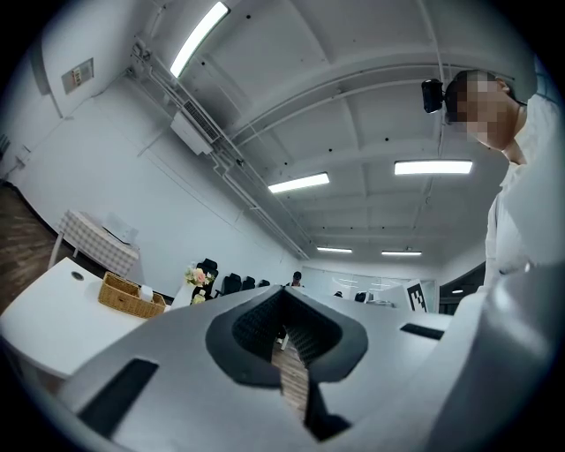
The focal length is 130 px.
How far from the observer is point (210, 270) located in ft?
8.208

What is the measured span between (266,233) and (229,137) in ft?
9.416

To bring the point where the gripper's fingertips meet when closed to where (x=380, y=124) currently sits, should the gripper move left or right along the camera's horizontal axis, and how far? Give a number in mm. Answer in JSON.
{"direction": "right", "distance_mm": 1575}

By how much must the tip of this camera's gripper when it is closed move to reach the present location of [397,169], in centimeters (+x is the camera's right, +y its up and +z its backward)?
(156.4, 78.7, -130.4)

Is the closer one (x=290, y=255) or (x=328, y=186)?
(x=328, y=186)

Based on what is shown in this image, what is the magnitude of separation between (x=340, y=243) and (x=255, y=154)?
435.8 cm

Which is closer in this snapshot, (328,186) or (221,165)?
(221,165)

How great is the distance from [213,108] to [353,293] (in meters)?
6.364

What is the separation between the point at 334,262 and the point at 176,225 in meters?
5.257

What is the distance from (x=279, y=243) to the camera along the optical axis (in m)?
4.788

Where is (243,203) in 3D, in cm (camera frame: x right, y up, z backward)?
(-106.8, 54.8, -352.6)

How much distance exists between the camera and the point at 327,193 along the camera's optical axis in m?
3.373

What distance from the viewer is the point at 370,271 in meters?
4.143

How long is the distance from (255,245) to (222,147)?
267.9 centimetres

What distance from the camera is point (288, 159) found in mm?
2789

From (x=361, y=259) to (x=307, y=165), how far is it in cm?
402.3

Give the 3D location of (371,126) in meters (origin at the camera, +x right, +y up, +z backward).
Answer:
(1.447, 1.585, -1.652)

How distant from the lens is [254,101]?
5.543ft

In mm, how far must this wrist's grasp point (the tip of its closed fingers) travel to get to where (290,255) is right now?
5504

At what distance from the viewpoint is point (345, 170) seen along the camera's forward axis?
2596 mm

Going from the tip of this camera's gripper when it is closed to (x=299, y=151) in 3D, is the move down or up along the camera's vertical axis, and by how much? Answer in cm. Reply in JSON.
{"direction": "up", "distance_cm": 154.0}

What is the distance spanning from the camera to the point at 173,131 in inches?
76.35

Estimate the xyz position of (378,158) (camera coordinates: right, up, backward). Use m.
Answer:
(1.786, 1.217, -2.030)

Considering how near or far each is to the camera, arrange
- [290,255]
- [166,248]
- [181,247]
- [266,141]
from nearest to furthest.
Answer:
1. [166,248]
2. [181,247]
3. [266,141]
4. [290,255]

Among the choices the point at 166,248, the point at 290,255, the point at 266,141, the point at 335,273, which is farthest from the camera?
the point at 290,255

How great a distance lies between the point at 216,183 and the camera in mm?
2891

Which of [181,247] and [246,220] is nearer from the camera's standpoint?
[181,247]
